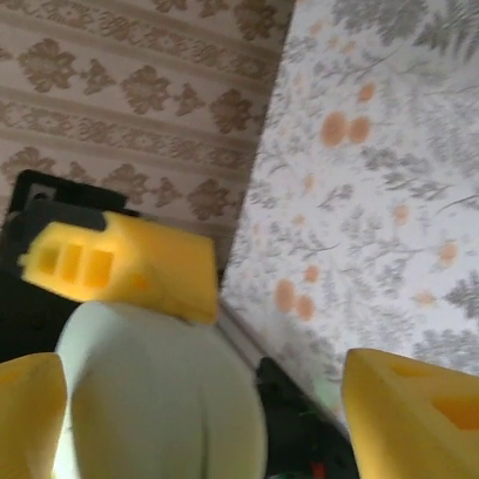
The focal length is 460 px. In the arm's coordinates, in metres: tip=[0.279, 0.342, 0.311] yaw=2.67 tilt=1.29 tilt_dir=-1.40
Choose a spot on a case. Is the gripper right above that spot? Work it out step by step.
Case: at (160, 396)
Spot straight below the gripper: (204, 371)
Offset right in the picture ≈ 0.009 m (measured parallel to the ground, though from here the point appears left of the landing spot)
Offset up in the picture ≈ -0.006 m
Picture right, in the arm's axes = (cos(yaw), sin(yaw)) = (cos(2.67), sin(2.67)) = (-0.891, 0.454)
Picture up, in the arm's axes = (-sin(yaw), cos(yaw)) = (-0.454, -0.891)
Move = offset right × picture right + offset up × picture up = 0.009 × (-0.891, 0.454) + (-0.006) × (-0.454, -0.891) = (-0.005, 0.009) m
Goal = tip + move = (0.279, 0.342) + (-0.005, 0.009) = (0.274, 0.351) m
Length of the move = √((-0.005)² + 0.009²) = 0.010 m
Lined up (within 0.02 m)? 0.010 < 0.02, so yes
